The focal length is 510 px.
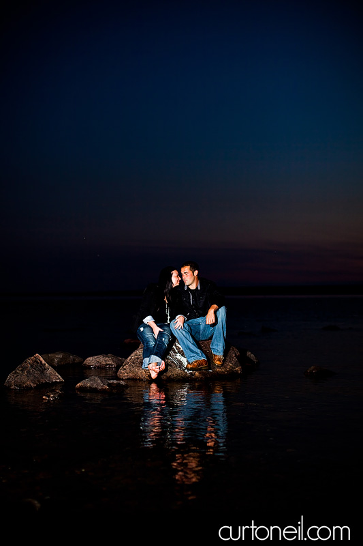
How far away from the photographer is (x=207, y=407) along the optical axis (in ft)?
28.0

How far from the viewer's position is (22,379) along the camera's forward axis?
10.8 m

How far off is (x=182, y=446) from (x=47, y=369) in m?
6.08

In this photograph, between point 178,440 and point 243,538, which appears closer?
point 243,538

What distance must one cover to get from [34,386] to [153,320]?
2891mm

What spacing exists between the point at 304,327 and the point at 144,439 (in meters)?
25.7

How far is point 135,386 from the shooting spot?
1084cm

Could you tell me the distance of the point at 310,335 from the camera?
24.7 meters

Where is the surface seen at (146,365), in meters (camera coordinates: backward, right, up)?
(-11.37, -0.79, -2.06)

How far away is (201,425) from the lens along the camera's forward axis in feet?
23.9

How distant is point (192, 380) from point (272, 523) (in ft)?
24.1

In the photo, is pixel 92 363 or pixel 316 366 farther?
pixel 92 363

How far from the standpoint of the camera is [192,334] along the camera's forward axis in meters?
11.8

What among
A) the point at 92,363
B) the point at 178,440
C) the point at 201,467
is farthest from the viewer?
the point at 92,363

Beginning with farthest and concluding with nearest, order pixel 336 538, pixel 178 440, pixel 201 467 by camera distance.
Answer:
pixel 178 440, pixel 201 467, pixel 336 538

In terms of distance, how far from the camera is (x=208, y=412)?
8102mm

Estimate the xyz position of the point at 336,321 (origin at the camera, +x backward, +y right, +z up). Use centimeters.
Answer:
(-3594, 1089, -343)

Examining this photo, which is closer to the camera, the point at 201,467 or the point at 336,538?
the point at 336,538

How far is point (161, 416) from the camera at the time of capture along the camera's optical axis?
7.86 m

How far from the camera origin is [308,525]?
423cm

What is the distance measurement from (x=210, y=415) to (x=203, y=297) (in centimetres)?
400

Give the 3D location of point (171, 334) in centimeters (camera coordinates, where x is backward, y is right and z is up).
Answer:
(-1178, -22, -142)

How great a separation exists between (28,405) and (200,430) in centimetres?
348
